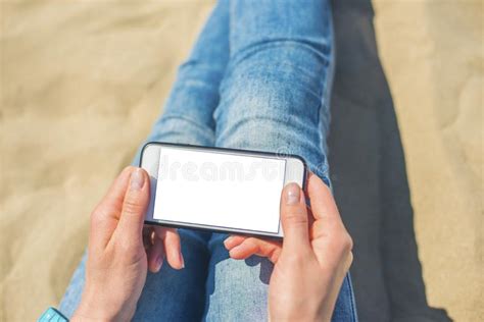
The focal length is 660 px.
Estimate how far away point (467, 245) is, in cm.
63.3
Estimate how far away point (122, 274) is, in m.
0.527
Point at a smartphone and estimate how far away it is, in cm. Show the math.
Location: (218, 186)
Edge pixels: (150, 182), (303, 184)
Span in pixels = sqrt((303 - 150)^2 + (184 - 182)^2) = 153 px
Actual span ≈ 13.3 cm
Distance = focal length * actual span / span in pixels = 660 * 13.3 / 153 = 57.4 cm
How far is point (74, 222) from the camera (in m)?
0.739
